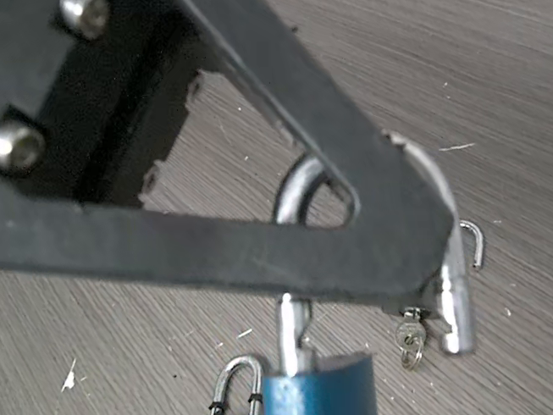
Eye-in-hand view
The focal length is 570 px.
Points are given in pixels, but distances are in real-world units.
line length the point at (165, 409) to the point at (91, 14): 0.298 m
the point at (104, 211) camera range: 0.084 m
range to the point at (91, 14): 0.086 m
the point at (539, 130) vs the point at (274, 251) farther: the point at (539, 130)
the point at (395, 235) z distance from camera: 0.085 m
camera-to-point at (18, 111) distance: 0.084 m
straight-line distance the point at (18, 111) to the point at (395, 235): 0.057 m
